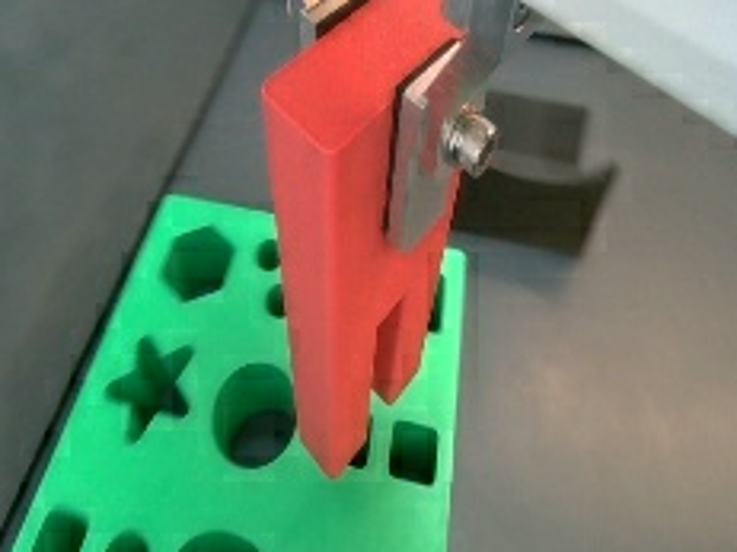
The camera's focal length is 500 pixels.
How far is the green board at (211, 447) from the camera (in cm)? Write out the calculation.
True size ≈ 22.7 cm
Edges: (70, 418), (448, 496)
Size in the image = √((448 − 70)² + (496 − 418)²) = 386 px
Distance from the camera = focal length × true size ÷ size in the image = 500 × 22.7 ÷ 386 = 29.4 cm
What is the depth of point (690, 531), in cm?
31.3
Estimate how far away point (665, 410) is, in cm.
35.0
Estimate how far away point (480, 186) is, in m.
0.391
